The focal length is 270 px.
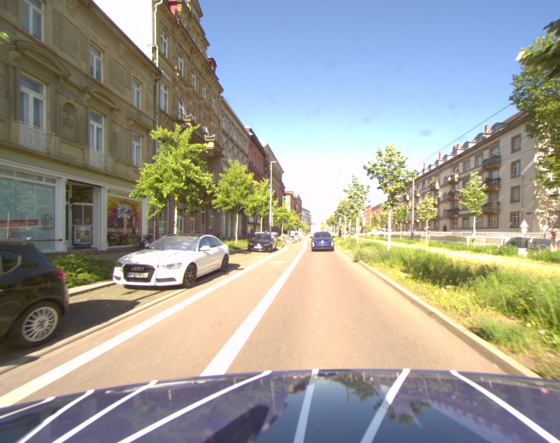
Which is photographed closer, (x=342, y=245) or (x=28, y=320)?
(x=28, y=320)

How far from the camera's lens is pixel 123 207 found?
686 inches

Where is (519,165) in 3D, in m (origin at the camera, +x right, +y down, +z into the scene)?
(29.61, -6.93, 29.75)

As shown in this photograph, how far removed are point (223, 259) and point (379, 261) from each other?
6.51 meters

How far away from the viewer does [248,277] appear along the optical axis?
33.3 feet

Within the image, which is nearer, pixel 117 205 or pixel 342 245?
pixel 117 205

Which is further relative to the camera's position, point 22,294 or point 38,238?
point 38,238

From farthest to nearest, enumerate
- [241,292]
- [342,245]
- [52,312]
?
[342,245]
[241,292]
[52,312]

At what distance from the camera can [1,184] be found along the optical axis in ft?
37.7

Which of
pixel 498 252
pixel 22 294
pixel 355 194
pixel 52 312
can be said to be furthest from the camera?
pixel 355 194

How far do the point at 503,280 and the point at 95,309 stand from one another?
9215 mm

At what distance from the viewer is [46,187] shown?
13033mm

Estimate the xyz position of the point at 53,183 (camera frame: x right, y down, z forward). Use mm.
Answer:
(-9720, -1596, 13368)

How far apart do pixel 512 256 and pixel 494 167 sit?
91.3ft

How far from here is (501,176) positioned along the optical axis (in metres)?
32.7

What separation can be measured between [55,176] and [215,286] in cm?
950

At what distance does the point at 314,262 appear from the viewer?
44.8 feet

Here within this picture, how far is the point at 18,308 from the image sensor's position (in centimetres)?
385

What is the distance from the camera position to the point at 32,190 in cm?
1257

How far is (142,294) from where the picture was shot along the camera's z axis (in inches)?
294

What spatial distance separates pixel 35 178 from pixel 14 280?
439 inches

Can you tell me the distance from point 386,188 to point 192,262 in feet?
31.7

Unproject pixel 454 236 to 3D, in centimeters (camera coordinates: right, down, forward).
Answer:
(1776, 145, 2507)
